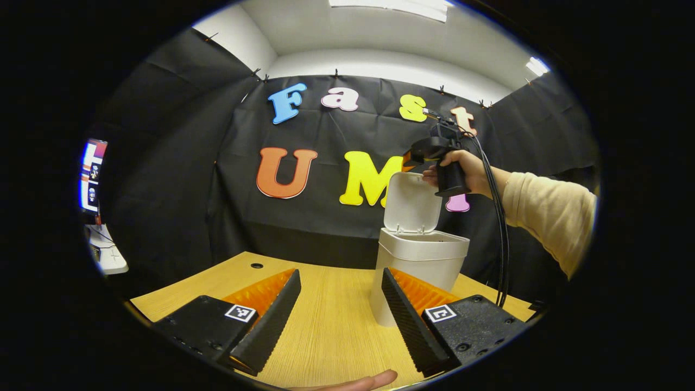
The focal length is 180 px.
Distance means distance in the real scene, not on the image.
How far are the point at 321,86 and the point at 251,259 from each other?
111.7 centimetres

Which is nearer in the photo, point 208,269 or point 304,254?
point 208,269

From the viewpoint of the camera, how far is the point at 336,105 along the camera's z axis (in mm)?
819

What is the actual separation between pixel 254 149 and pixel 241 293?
83.8 cm

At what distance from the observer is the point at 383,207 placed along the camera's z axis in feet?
2.595

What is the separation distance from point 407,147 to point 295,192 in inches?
24.29

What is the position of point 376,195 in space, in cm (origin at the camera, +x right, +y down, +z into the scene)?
(14.5, -2.1, 79.4)

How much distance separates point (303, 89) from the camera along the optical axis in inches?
31.75

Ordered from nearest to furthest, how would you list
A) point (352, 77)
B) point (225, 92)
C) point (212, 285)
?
point (212, 285)
point (225, 92)
point (352, 77)

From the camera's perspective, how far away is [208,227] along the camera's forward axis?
0.639 metres

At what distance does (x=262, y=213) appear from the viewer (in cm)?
73.1

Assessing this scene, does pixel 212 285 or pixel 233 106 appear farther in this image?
pixel 233 106

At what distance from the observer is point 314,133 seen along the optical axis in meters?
0.797

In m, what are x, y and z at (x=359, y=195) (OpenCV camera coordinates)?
(0.064, -0.023, 0.788)

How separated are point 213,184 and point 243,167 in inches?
7.34

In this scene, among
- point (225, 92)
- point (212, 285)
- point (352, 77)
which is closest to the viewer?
point (212, 285)

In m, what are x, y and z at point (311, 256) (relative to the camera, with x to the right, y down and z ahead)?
(-0.154, 0.291, 0.742)

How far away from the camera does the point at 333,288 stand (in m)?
0.527

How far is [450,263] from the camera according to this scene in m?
0.278

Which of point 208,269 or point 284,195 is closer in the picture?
point 208,269

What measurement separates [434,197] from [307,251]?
58.2 centimetres

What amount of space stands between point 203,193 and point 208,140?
11.35 inches

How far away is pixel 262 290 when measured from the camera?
99mm
